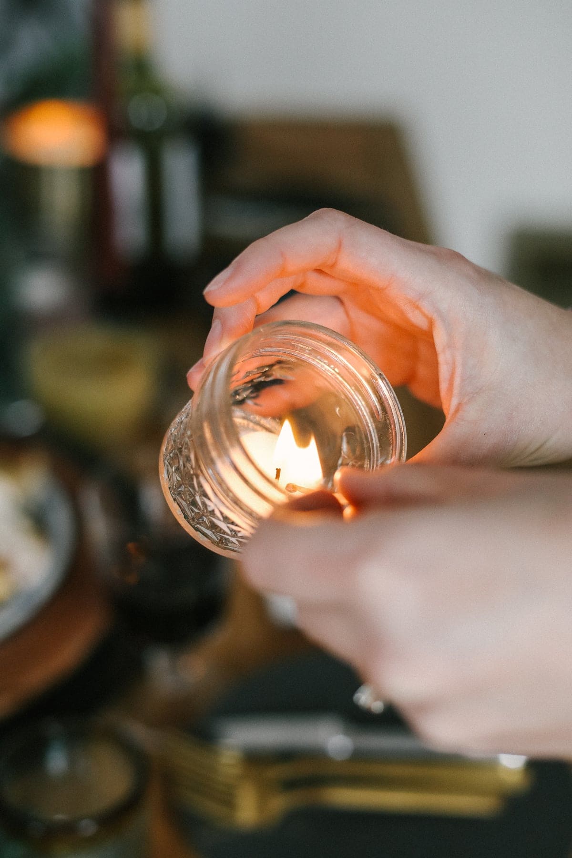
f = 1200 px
Q1. How far off is the glass candle jar from whoever took this picture?
A1. 15.6 inches

Q2. Checking: how far is the glass candle jar at x=274, y=429 from the candle at x=285, y=457?
A2. 0.8 inches

Q3. Which is closer: the candle at x=285, y=457, the gold fork at x=330, y=782?
A3. the candle

Q4. how far the gold fork at x=330, y=782 from point x=435, y=478
A4. 10.2 inches

